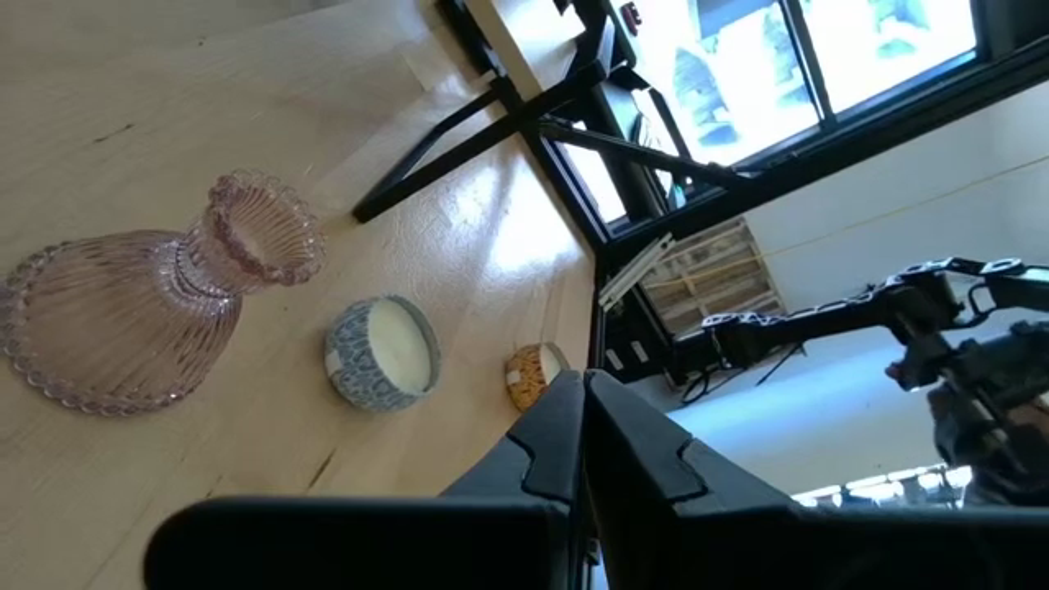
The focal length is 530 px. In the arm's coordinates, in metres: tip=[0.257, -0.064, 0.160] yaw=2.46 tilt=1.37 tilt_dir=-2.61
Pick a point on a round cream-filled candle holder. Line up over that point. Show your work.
Round cream-filled candle holder: at (381, 343)
Going straight down, the gripper lands at: (111, 557)
Gap right in the picture ≈ 0.052 m
Gap up in the picture ≈ 0.115 m
Picture right, in the arm's axes = (cos(yaw), sin(yaw)) = (cos(2.46), sin(2.46)) = (-0.777, 0.630)
Picture up, in the arm's axes = (-sin(yaw), cos(yaw)) = (-0.630, -0.777)
Move = gap right × picture right + gap up × picture up = 0.052 × (-0.777, 0.630) + 0.115 × (-0.630, -0.777) = (-0.113, -0.057) m
Goal = tip + move = (0.257, -0.064) + (-0.113, -0.057) = (0.144, -0.121) m
Distance to move = √((-0.113)² + (-0.057)²) = 0.127 m
Lined up before moving (within 0.02 m)? 0.127 ≥ 0.02, so no
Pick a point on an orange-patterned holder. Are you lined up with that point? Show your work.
Orange-patterned holder: at (536, 361)
Going straight down, the gripper lands at: (111, 557)
Gap right in the picture ≈ 0.198 m
Gap up in the picture ≈ 0.206 m
Picture right, in the arm's axes = (cos(yaw), sin(yaw)) = (cos(2.46), sin(2.46)) = (-0.777, 0.630)
Picture up, in the arm's axes = (-sin(yaw), cos(yaw)) = (-0.630, -0.777)
Move = gap right × picture right + gap up × picture up = 0.198 × (-0.777, 0.630) + 0.206 × (-0.630, -0.777) = (-0.284, -0.035) m
Goal = tip + move = (0.257, -0.064) + (-0.284, -0.035) = (-0.027, -0.099) m
Distance to move = √((-0.284)² + (-0.035)²) = 0.286 m
Lined up (within 0.02 m)? 0.286 ≥ 0.02, so no
